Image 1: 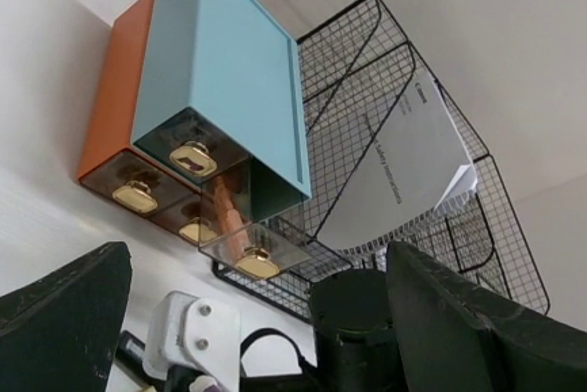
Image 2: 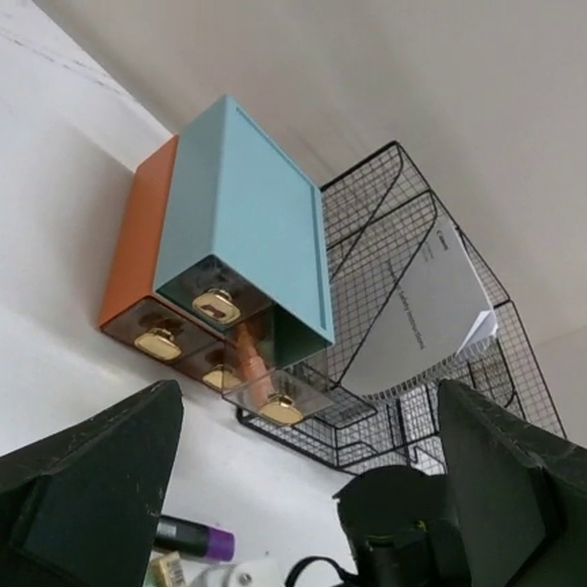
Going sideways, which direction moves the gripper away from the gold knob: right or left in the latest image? Right
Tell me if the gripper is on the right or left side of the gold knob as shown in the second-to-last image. Right
